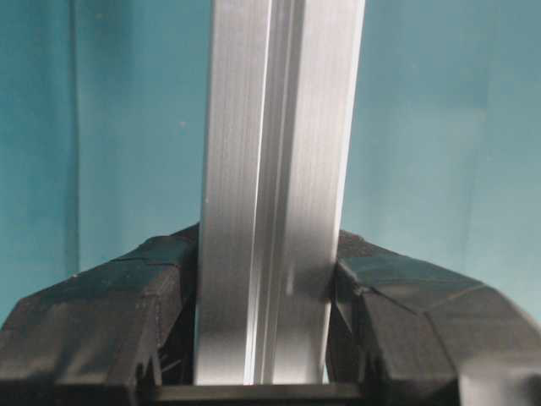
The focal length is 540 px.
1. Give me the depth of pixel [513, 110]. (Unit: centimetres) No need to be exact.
Looks like 41 centimetres.
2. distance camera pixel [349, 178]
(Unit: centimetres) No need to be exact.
42 centimetres or so.
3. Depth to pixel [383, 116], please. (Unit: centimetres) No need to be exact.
41 centimetres or so.
